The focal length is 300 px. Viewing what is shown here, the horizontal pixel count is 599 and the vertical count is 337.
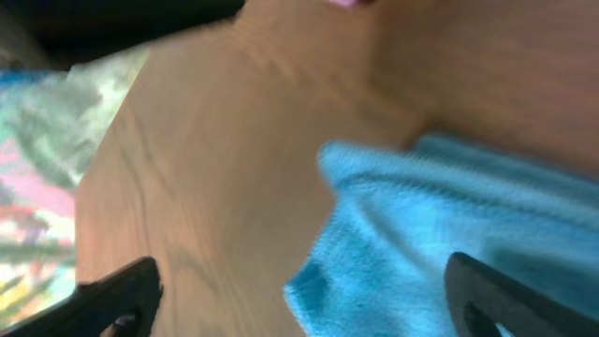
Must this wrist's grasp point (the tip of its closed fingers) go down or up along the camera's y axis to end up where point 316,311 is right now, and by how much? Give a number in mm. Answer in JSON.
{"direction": "down", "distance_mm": 32}

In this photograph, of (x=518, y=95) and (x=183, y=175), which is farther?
(x=183, y=175)

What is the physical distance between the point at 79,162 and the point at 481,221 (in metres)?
1.12

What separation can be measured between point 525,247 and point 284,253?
14.2 centimetres

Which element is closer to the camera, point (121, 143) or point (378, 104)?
point (378, 104)

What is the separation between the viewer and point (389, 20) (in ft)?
0.73

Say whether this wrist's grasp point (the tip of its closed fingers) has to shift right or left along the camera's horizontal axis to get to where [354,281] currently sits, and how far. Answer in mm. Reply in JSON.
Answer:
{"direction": "right", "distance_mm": 27}

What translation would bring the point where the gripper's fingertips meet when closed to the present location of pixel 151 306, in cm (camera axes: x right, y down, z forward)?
(-4.5, 0.8, -0.2)

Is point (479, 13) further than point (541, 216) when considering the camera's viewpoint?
Yes

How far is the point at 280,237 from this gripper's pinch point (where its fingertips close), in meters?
0.13

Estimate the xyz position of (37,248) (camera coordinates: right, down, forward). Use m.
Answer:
(-0.876, 0.276, 1.018)

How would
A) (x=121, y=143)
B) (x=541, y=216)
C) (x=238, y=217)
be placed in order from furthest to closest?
(x=121, y=143) → (x=238, y=217) → (x=541, y=216)

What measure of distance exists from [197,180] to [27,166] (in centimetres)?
90.4

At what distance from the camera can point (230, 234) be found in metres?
0.26

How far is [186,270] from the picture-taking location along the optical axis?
0.960 ft

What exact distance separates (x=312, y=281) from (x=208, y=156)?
0.23 m

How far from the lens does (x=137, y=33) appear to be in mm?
124

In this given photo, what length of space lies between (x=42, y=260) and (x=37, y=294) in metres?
0.14

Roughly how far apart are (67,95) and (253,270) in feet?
2.94

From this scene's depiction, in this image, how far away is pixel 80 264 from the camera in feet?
1.72

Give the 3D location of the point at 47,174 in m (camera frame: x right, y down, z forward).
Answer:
(-0.777, 0.024, 0.936)

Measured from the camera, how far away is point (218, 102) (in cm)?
36.1

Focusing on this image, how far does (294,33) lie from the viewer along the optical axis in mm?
302

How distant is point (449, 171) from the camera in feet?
0.41

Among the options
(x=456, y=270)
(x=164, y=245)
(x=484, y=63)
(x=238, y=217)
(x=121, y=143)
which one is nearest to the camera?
(x=456, y=270)

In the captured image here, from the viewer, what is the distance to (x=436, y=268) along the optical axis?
0.427 ft

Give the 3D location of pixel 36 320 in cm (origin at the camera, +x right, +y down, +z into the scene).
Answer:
(-5.4, 3.2, 6.2)
